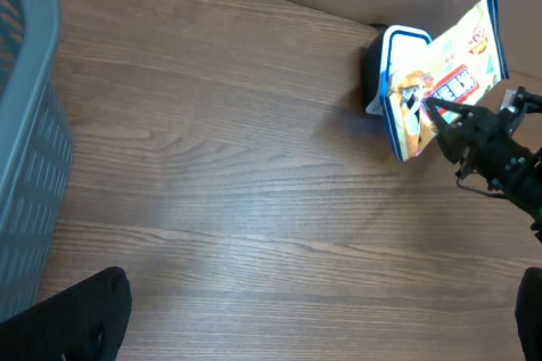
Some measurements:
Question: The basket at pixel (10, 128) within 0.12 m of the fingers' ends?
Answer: No.

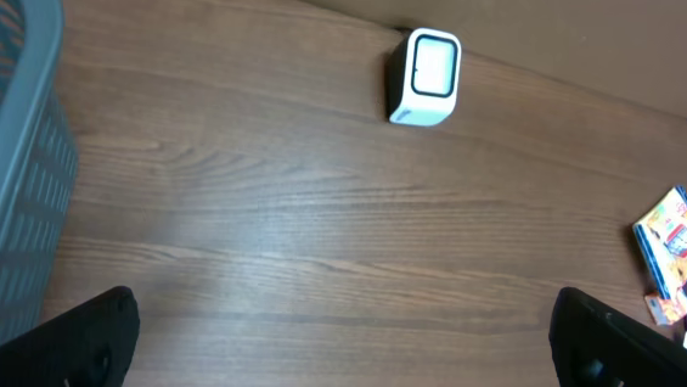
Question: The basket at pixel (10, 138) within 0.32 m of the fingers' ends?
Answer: Yes.

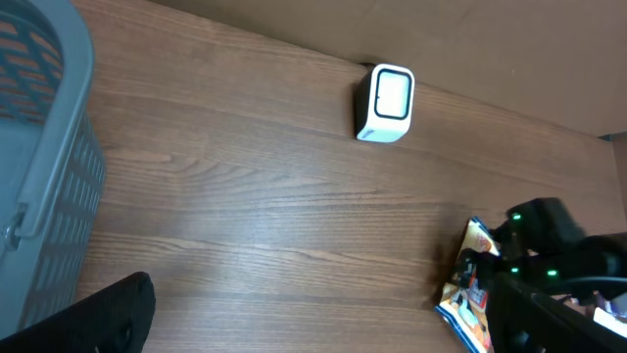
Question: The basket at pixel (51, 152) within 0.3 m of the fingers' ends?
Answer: Yes.

